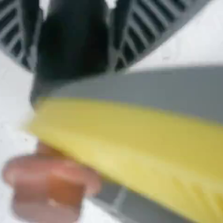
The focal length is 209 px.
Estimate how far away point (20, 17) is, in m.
0.072
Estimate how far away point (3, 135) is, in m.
0.233
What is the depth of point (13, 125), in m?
0.239
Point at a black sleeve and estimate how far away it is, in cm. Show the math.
Pixel: (71, 32)
Edge pixels: (37, 50), (107, 52)
Apparent span = √((107 - 37)² + (52 - 50)²) = 70 px
Physical span ≈ 2.8 cm
Distance from the camera = focal length × physical span / apparent span = 209 × 2.8 / 70 = 8.4 cm
